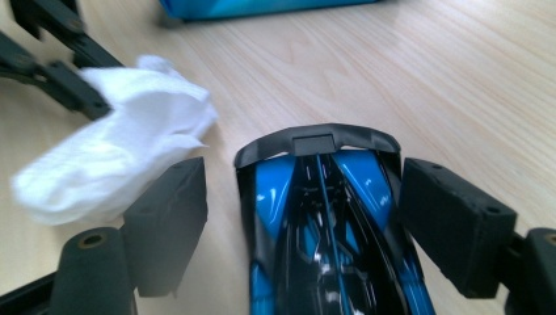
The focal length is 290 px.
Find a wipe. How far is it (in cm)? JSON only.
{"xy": [85, 180], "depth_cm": 12.3}
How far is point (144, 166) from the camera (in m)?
0.13
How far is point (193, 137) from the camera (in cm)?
14.6
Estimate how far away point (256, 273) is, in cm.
10.2
